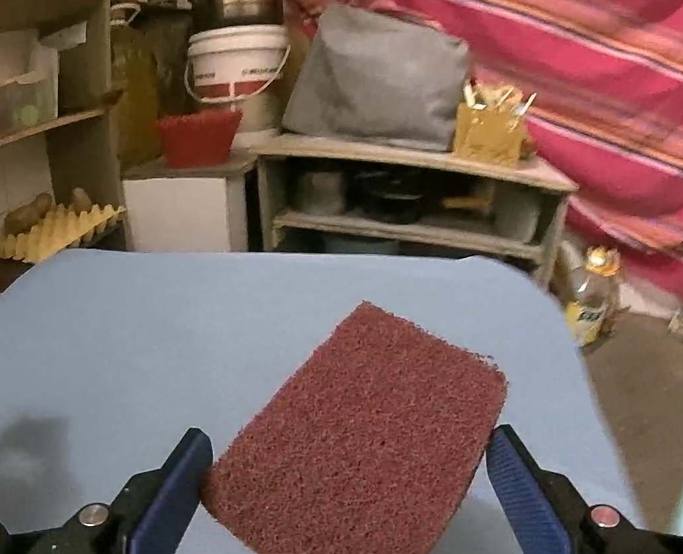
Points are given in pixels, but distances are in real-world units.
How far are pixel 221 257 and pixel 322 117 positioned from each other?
72.0cm

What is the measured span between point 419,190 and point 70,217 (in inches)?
35.56

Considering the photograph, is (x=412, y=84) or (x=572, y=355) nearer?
(x=572, y=355)

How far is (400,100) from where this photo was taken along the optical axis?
928mm

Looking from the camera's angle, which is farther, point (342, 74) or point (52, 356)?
point (342, 74)

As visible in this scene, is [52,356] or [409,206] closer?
[52,356]

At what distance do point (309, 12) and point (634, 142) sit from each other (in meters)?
1.137

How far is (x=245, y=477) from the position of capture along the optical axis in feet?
0.326

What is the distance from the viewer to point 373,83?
3.061ft

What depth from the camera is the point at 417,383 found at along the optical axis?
4.55 inches

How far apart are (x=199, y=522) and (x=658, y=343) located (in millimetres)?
1655

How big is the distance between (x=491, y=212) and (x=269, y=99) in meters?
0.707

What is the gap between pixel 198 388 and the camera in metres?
0.317

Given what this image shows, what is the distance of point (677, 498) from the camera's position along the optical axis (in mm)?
648

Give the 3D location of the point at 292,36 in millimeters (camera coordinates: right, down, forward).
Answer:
(-152, -766, 1131)

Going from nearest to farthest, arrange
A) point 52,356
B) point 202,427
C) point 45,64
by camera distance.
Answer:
point 202,427
point 52,356
point 45,64

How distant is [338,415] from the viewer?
0.110m

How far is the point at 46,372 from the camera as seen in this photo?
12.59 inches

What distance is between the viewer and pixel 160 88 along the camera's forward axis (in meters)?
1.094

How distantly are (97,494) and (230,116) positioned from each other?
907 mm

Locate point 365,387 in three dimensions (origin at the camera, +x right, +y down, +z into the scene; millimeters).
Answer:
(7, 32, 115)

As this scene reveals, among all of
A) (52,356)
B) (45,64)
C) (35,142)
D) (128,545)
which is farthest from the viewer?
(35,142)

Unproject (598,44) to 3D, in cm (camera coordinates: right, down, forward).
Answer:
(78.7, -76.0, 94.8)
